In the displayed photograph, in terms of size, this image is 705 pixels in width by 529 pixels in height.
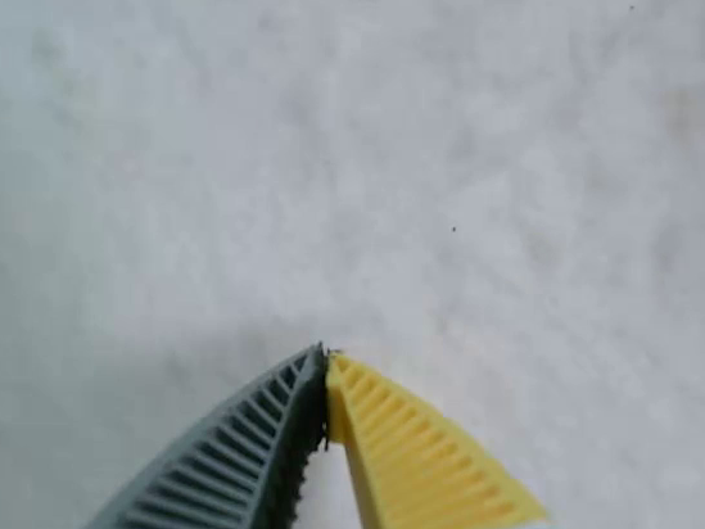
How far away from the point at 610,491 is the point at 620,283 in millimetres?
50

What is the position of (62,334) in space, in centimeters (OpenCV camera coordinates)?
(-7.4, 1.8, 15.1)

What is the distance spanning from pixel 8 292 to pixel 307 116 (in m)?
0.091

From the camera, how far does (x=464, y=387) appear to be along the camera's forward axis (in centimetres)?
14.2

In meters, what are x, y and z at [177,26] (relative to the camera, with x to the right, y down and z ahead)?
(-0.050, -0.068, 0.166)

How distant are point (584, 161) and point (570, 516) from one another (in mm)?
88

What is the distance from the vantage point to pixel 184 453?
3.64 inches

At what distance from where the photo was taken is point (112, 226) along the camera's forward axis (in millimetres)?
155

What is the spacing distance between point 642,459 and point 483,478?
6.7 cm

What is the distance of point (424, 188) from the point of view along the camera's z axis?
0.499 feet

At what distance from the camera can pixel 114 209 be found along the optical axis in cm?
15.6

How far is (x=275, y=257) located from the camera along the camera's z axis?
0.151 metres

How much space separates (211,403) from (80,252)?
0.054m

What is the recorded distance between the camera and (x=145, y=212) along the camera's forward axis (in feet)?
0.511

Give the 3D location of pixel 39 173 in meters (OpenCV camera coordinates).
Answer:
(-0.085, -0.025, 0.160)

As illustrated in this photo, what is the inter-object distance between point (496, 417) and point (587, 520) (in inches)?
1.19

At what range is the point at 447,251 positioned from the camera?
14.9 cm

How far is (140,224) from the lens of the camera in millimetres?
155
